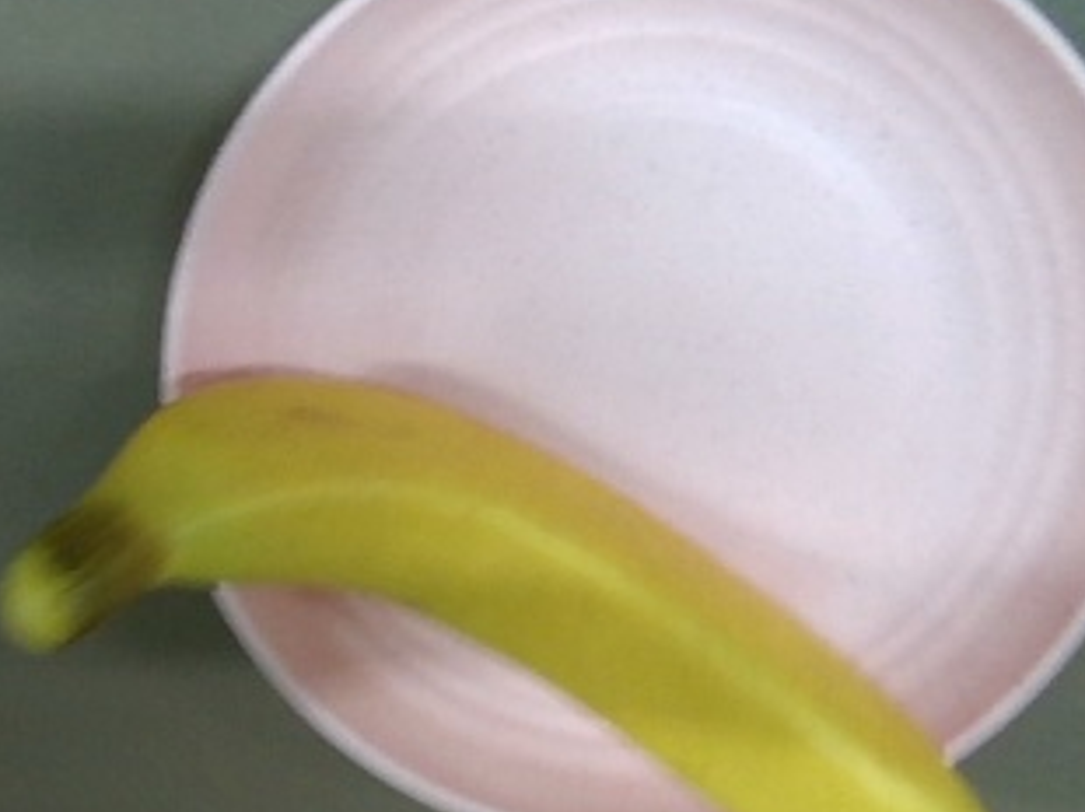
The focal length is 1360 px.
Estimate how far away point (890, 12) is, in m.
0.249
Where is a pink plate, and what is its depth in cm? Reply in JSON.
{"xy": [705, 180], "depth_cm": 26.5}
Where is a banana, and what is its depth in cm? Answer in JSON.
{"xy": [260, 477], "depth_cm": 25.1}
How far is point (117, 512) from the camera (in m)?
0.257
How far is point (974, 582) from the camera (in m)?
0.278
